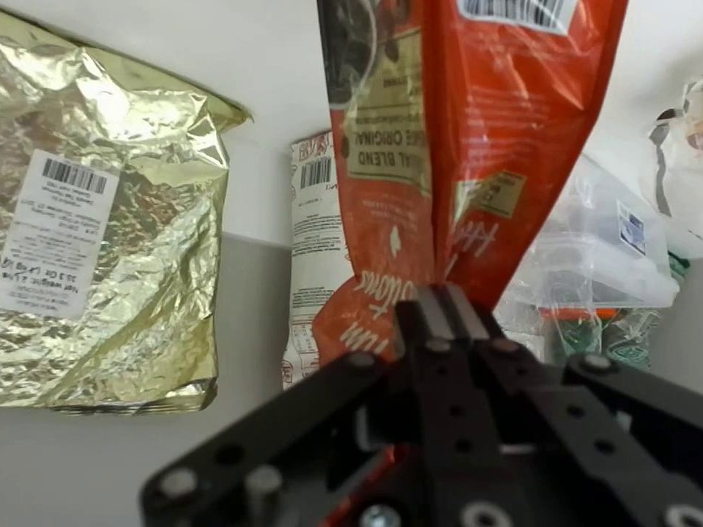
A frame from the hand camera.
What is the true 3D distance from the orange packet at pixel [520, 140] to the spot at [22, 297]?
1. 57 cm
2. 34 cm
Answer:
2
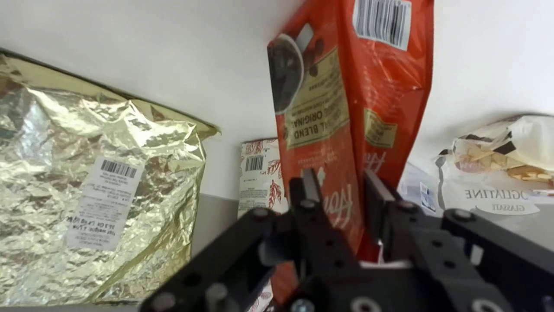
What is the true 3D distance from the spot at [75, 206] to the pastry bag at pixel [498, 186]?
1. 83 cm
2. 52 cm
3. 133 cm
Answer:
2
